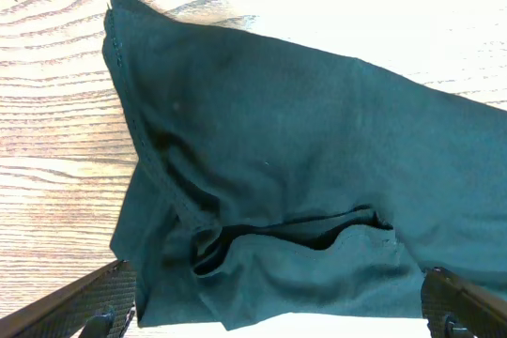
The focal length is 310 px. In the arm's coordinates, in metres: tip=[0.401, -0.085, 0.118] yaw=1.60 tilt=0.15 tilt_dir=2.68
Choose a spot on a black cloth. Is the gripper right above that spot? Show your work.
Black cloth: pixel (330, 178)
Where the gripper would land: (267, 166)
Gap right in the picture ~ 0.043 m
Gap up in the picture ~ -0.008 m
Picture right, in the arm's axes = (cos(yaw), sin(yaw)) = (cos(1.60), sin(1.60)) = (-0.029, 1.000)
Picture up, in the arm's axes = (-sin(yaw), cos(yaw)) = (-1.000, -0.029)
Move = gap right * picture right + gap up * picture up = 0.043 * (-0.029, 1.000) + (-0.008) * (-1.000, -0.029) = (0.007, 0.043) m
Goal = tip + move = (0.401, -0.085) + (0.007, 0.043) = (0.408, -0.042) m
Distance to move = sqrt(0.007**2 + 0.043**2) = 0.044 m
Lined up (within 0.02 m)? 0.044 >= 0.02, so no
